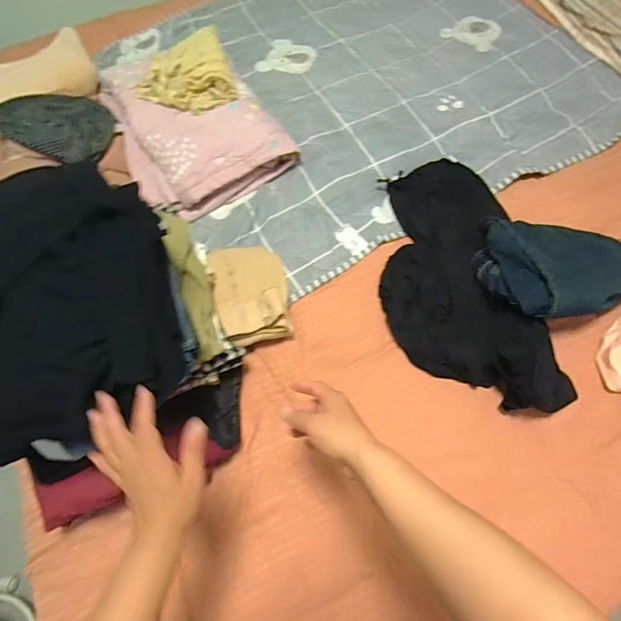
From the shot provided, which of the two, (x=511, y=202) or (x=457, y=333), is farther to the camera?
(x=511, y=202)

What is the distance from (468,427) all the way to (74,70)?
127.1 centimetres

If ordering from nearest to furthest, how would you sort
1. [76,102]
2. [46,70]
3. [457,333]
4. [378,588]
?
[378,588] → [457,333] → [76,102] → [46,70]

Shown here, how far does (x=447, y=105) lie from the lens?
3.375 feet

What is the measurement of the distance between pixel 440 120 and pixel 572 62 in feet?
1.48

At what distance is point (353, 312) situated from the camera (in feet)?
2.66

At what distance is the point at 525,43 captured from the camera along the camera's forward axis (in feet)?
3.70

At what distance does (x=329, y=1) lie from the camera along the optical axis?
1226 millimetres

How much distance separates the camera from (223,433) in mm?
665

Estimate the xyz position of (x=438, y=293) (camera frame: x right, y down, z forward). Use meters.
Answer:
(0.250, -0.033, 0.773)

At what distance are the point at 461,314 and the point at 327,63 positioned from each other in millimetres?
840

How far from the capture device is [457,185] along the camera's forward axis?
34.66 inches

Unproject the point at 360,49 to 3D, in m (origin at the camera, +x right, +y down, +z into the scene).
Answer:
(0.143, -0.752, 1.139)

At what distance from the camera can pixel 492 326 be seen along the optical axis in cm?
72.2

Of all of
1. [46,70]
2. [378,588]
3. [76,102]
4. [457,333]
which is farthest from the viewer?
[46,70]

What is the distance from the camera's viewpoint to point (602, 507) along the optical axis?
0.66 meters

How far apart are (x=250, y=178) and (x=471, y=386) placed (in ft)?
2.12

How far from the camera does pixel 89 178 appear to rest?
480 millimetres

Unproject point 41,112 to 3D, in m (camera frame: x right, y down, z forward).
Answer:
(-0.547, -0.403, 0.803)

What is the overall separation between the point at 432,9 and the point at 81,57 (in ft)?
3.34

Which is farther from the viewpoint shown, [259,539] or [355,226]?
[355,226]

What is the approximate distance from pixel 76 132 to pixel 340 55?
75.1cm

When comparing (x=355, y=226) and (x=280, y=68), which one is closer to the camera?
(x=355, y=226)
